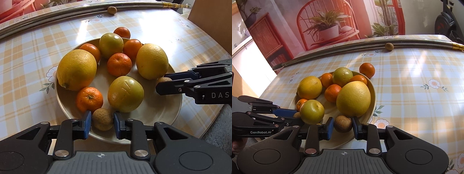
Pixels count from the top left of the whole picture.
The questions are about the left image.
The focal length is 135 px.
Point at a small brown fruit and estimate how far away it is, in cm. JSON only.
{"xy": [103, 119], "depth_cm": 13.9}
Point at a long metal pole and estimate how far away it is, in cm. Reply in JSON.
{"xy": [38, 20], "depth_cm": 30.0}
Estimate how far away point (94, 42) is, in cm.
23.8
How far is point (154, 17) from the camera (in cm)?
38.9
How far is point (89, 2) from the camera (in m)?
0.439
